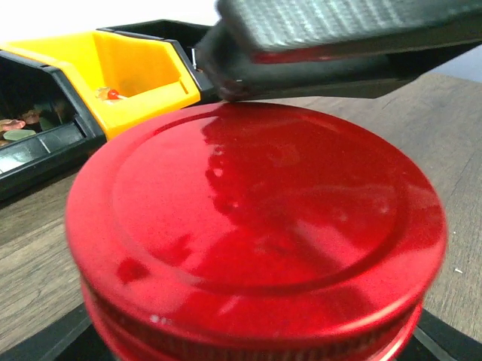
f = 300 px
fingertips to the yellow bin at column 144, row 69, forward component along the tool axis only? ~30.8 cm
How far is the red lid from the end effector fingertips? ~5.5 cm
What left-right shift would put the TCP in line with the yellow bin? 12.1 cm to the left
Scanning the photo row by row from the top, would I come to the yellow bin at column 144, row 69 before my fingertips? yes
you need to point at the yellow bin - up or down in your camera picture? up
